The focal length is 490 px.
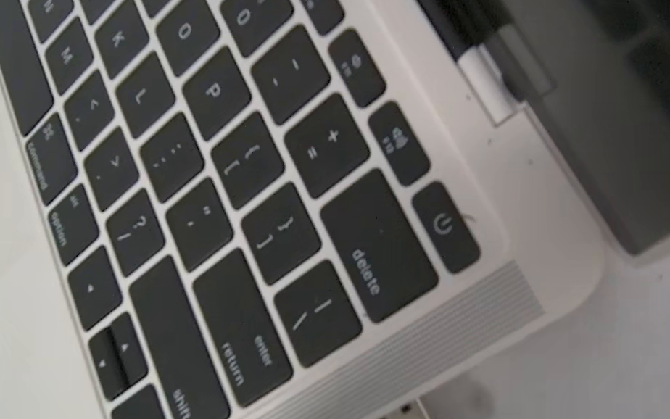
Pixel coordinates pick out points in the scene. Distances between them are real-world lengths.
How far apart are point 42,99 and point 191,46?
62 mm

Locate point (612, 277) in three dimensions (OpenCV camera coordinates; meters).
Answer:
(0.051, 0.012, 0.086)

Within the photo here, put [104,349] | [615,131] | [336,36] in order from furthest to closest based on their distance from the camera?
[104,349], [336,36], [615,131]

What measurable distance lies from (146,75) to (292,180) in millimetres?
57

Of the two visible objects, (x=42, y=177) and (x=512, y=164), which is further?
(x=42, y=177)

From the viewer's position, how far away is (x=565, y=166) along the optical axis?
3.55 inches

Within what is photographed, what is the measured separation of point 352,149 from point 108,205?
0.254 ft

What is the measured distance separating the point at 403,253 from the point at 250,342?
0.144 feet

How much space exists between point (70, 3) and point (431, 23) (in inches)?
4.71

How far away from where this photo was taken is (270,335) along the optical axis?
11.5cm

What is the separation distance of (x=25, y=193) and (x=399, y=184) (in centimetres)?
12.8

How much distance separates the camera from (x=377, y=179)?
0.349ft

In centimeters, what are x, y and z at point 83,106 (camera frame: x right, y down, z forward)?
(-7.5, -2.8, 15.5)

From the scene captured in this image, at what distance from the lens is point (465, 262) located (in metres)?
0.096

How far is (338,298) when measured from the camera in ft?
0.355

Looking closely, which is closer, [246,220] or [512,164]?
[512,164]

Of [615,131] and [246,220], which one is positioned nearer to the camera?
[615,131]

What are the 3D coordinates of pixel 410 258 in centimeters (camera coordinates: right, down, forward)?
(1.6, 1.0, 10.1)

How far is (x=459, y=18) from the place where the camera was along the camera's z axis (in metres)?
0.103

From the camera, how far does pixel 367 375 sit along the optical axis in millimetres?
103

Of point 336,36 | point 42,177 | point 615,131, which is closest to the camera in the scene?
point 615,131

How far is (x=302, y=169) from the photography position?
11.5 centimetres

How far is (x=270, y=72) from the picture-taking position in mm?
123
